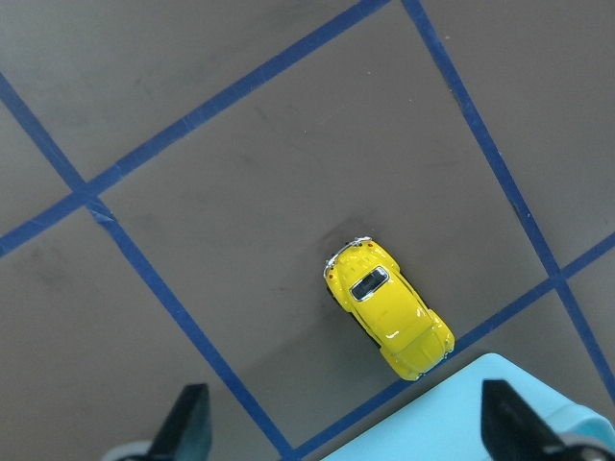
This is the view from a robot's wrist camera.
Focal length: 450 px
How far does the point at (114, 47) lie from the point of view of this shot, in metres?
Around 0.267 metres.
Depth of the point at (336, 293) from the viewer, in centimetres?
I'd estimate 29.1 centimetres.
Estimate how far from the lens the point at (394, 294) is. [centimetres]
I'd estimate 28.0 centimetres.
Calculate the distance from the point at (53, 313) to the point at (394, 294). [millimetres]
The distance is about 222 millimetres.
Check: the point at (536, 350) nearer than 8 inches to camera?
No.
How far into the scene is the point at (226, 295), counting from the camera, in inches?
The camera is 12.0 inches from the point at (226, 295).
